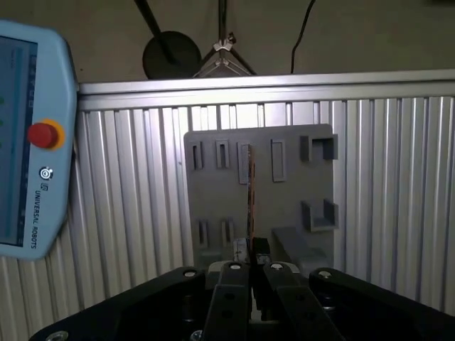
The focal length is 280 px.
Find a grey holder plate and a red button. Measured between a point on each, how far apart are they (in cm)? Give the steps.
Grey holder plate: at (292, 188), depth: about 39.9 cm
Red button: at (43, 135), depth: about 32.5 cm
Gap in the image plane: about 31.4 cm
Depth gap = 39.9 - 32.5 = 7.4 cm
Total distance = sqrt(gap in the image plane^2 + depth gap^2) = sqrt(31.4^2 + 7.4^2) = 32.3 cm
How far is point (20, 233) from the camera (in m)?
0.365
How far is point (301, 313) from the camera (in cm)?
8.5
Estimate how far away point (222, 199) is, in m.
0.396
